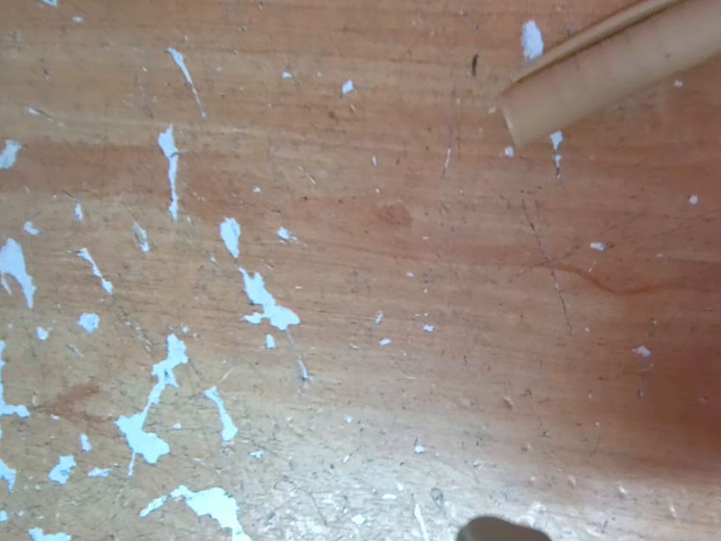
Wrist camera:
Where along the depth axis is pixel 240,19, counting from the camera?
171 millimeters
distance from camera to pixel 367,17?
157 millimeters
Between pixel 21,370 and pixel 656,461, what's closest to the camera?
pixel 656,461
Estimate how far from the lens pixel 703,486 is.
124 millimeters
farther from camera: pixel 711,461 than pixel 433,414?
no
